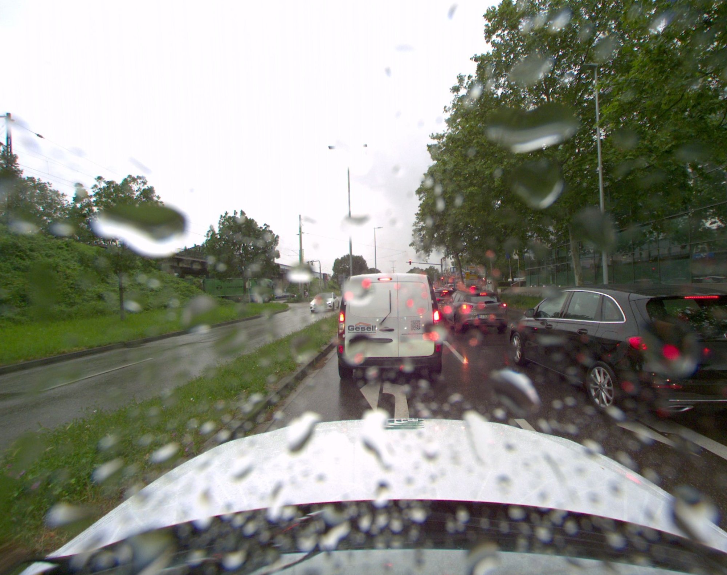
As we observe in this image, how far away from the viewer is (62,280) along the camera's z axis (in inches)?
881

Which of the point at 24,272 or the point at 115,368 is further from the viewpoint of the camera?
the point at 24,272

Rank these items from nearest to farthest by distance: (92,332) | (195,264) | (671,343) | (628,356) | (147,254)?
(671,343), (628,356), (92,332), (147,254), (195,264)

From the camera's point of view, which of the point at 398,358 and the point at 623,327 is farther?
the point at 398,358

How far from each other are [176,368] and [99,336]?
7909mm

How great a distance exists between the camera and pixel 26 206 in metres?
63.1

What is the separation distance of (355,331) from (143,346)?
11.4m

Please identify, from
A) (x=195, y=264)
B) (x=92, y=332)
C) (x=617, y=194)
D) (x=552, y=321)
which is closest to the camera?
(x=552, y=321)

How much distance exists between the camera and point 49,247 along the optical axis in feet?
89.2

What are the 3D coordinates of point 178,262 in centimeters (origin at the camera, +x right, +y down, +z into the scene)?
(-2379, -320, 4779)

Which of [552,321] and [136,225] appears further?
[136,225]

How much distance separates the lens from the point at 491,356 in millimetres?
10991

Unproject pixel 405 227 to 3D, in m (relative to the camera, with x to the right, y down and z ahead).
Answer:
(0.70, -0.95, 5.59)

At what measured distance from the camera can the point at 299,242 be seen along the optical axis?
5391 cm

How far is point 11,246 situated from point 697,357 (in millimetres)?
31133

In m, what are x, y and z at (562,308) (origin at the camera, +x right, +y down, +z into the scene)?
(2.97, 0.32, 5.00)

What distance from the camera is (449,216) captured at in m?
28.2

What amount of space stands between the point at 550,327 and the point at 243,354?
21.4 feet

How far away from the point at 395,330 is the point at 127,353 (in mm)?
12272

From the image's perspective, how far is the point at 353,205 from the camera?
5670 mm

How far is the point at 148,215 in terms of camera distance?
1906cm

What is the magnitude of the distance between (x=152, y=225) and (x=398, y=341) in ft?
53.9

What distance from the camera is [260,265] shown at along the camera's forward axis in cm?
3264
